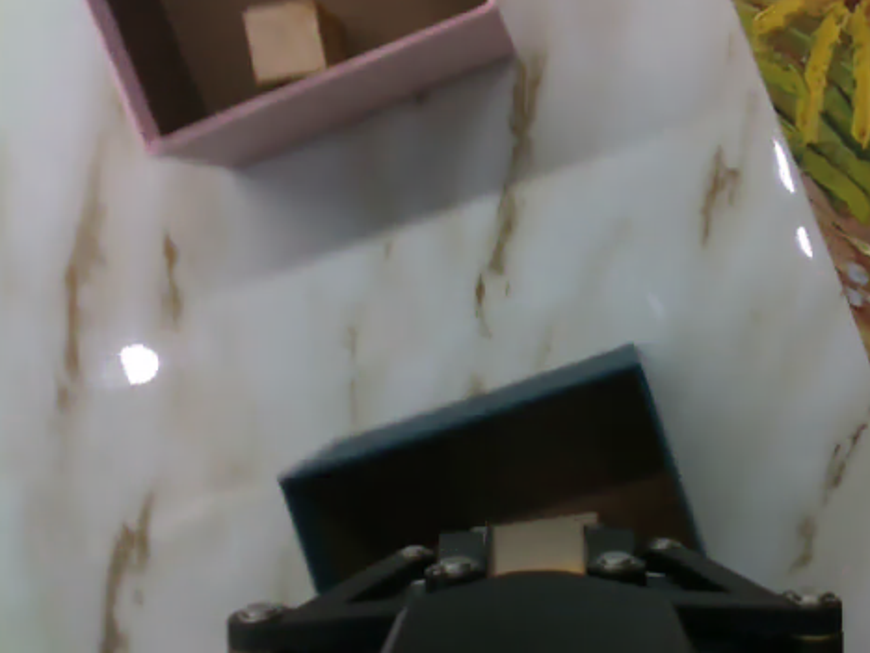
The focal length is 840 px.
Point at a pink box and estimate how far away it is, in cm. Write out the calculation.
Location: (220, 119)
Edges: (116, 74), (460, 74)
Size in pixels = 460 − 116 = 344 px
Real size ≈ 13.6 cm
Depth = focal length × real size ÷ size in pixels = 840 × 13.6 ÷ 344 = 33.2 cm
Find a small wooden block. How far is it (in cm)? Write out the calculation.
Location: (294, 32)
Edges: (249, 49), (342, 31)
Size in pixels = √((342 − 249)² + (49 − 31)²) = 95 px
Real size ≈ 4.1 cm
Depth = focal length × real size ÷ size in pixels = 840 × 4.1 ÷ 95 = 36.3 cm
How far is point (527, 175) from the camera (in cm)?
38.1
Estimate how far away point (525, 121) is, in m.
0.379
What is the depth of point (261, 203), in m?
0.391
